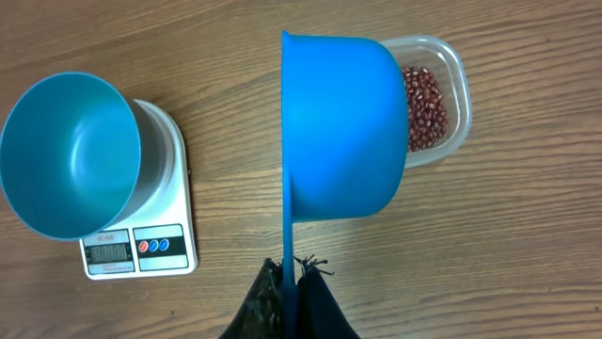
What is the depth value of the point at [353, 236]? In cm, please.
34.8 cm
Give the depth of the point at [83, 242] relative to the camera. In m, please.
0.388 m
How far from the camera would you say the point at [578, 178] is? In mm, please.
312 mm
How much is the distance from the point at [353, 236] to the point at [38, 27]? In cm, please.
53.4 cm
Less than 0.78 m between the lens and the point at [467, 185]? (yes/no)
Yes
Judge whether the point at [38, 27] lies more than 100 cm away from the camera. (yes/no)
No
